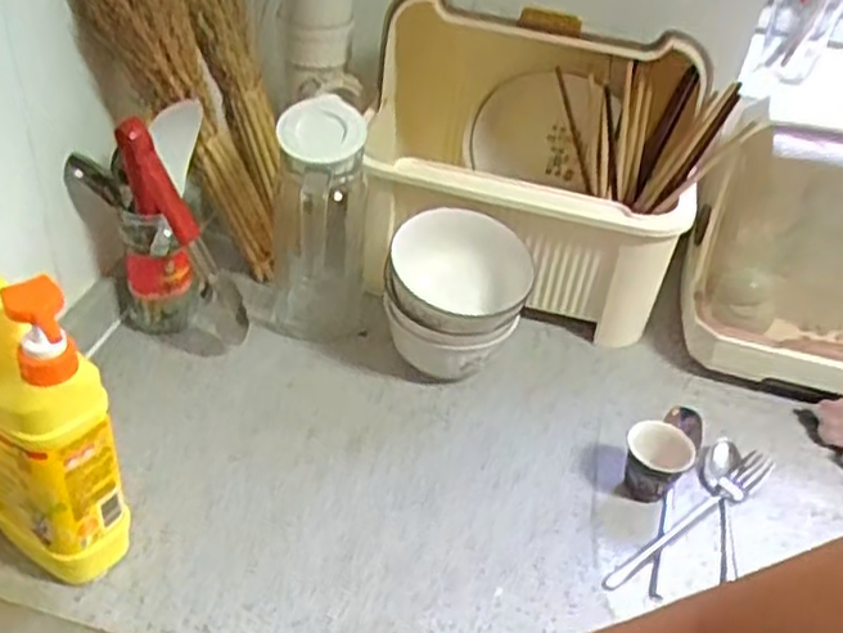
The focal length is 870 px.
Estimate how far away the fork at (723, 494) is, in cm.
71.9
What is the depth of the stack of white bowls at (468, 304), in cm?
80.8
